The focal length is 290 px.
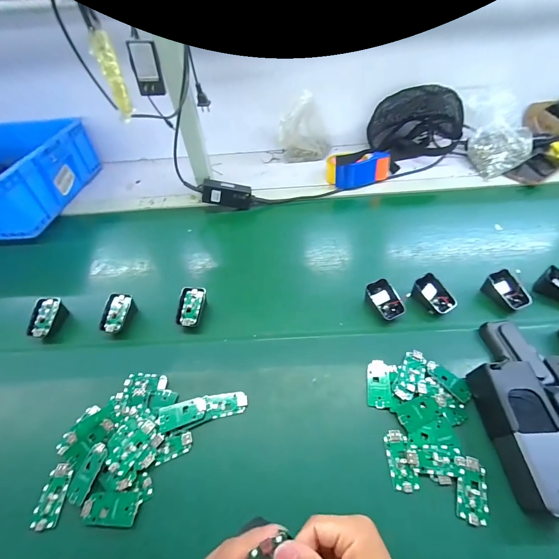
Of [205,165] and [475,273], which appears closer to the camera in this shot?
[475,273]

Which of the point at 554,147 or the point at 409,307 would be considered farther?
the point at 554,147

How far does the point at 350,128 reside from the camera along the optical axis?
3.399 ft

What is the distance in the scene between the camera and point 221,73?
931mm

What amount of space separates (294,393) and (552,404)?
31.0cm

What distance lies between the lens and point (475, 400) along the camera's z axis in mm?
396

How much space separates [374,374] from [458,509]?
0.168m

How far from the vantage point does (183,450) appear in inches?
15.06

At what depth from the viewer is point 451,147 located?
82.9 cm

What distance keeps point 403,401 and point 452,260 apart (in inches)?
12.84

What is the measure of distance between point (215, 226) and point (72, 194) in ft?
1.447

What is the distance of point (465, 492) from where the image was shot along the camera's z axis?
339 mm

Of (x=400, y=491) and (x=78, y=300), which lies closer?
(x=400, y=491)

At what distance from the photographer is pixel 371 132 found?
0.858m

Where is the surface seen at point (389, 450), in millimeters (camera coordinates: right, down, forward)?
(139, 216, 370)

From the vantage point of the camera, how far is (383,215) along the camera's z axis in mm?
843

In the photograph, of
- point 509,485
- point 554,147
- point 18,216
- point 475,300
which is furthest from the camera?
point 554,147

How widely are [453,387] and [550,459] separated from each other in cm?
11.4

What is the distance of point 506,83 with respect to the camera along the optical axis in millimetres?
1032

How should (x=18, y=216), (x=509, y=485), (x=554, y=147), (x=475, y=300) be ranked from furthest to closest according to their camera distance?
(x=554, y=147)
(x=18, y=216)
(x=475, y=300)
(x=509, y=485)

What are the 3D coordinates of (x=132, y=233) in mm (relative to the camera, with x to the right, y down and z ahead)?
(-408, -127, 811)

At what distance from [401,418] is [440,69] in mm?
1231

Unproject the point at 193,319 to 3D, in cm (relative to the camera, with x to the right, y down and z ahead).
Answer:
(-14.6, 6.8, 49.8)
